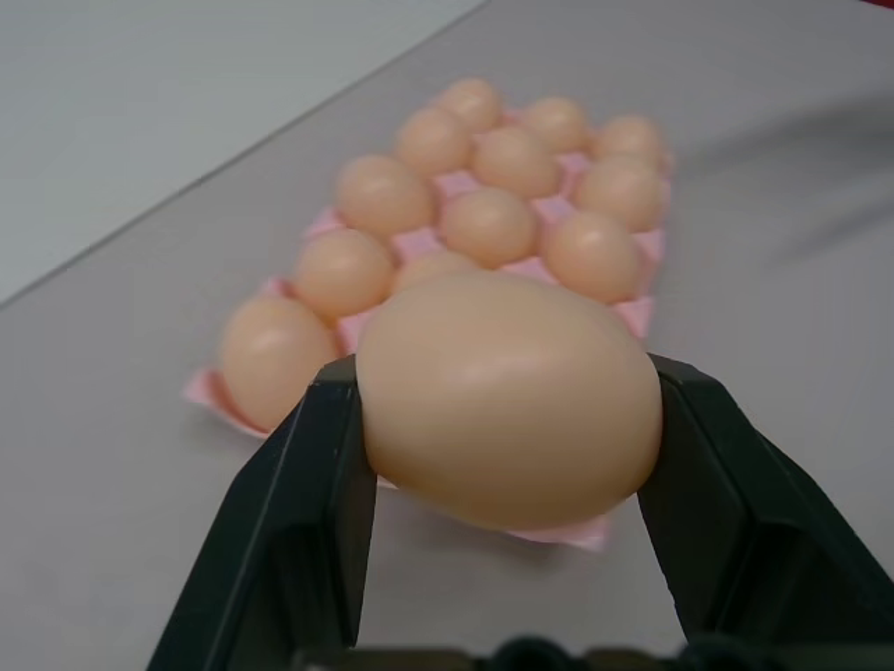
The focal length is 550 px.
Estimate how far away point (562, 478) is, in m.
0.076
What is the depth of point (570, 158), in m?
0.269
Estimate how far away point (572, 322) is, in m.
0.081
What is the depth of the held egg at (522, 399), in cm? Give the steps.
Actual size ~ 4.3 cm
Edges: (362, 399), (661, 399)
Size in pixels = 661 - 362 = 299 px
Distance = focal length * actual size / size in pixels = 550 * 4.3 / 299 = 7.9 cm
